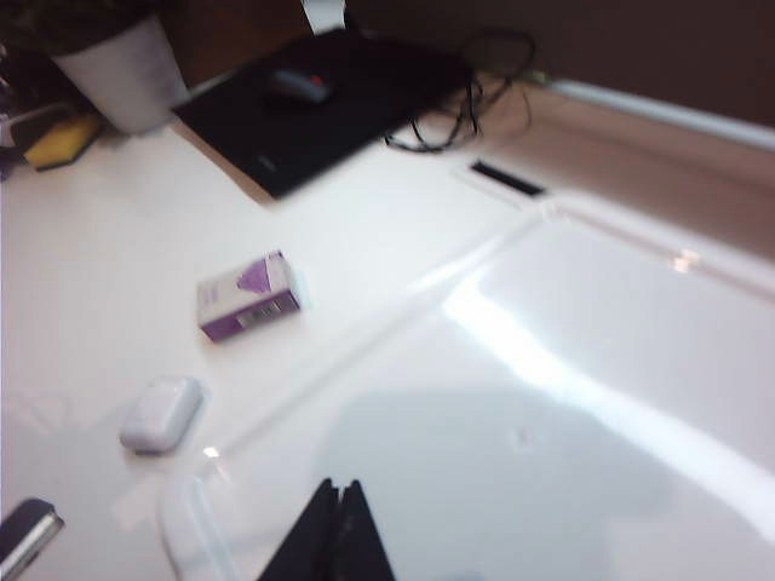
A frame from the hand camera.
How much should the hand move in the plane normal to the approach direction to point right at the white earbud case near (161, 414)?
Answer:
Aligning the claw with the white earbud case near (161, 414) in the gripper frame takes 15.1 centimeters to the left and 18.4 centimeters down.
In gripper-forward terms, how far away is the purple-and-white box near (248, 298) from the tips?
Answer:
I'd say 29.4 centimeters.
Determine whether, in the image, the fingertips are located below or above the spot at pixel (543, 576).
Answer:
In the image, the fingertips are above the spot at pixel (543, 576).
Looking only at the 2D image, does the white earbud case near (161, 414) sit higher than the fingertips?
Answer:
Yes.
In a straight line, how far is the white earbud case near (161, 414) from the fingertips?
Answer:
Distance is 31.5 centimeters.
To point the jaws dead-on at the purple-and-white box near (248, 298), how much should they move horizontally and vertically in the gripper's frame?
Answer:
Move the gripper 11.0 centimeters to the left and 14.7 centimeters down.
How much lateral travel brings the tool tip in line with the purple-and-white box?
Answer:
Estimate: 11.0 centimeters to the left.
